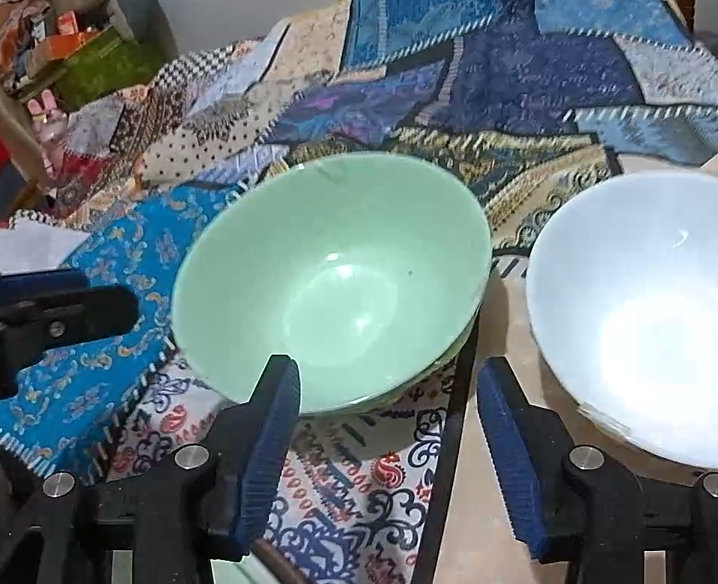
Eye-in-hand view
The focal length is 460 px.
Out of pixel (22, 193) and pixel (263, 247), the one further from the camera is pixel (22, 193).
Seen from the camera, pixel (171, 245) lies at a depth of 330 mm.
Relative to the camera, pixel (370, 294) sits at a depth of 238 mm.
Of the two, pixel (204, 154) and pixel (409, 393), the farther is pixel (204, 154).
The straight-line distance between pixel (409, 393) and pixel (370, 294) is 63 mm.
Along the camera's viewing axis, pixel (677, 24) is 403 mm out.
As the crow flies, pixel (677, 24) to pixel (22, 193) is 1360 mm.
